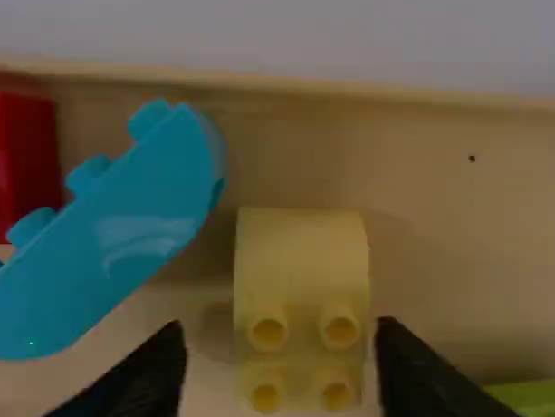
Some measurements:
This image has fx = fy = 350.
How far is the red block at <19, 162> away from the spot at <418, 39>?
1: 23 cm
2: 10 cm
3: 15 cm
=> 2
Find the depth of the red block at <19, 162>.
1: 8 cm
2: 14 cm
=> 1
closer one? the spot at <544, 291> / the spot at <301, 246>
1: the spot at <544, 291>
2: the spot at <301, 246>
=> 2
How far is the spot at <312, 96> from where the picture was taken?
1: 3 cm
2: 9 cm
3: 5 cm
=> 2
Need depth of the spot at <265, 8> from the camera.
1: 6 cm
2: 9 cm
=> 2
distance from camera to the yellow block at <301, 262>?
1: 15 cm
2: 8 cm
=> 2
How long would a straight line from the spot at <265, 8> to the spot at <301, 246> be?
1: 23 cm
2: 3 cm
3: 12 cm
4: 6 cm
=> 4
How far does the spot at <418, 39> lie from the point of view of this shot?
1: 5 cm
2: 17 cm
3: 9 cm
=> 3
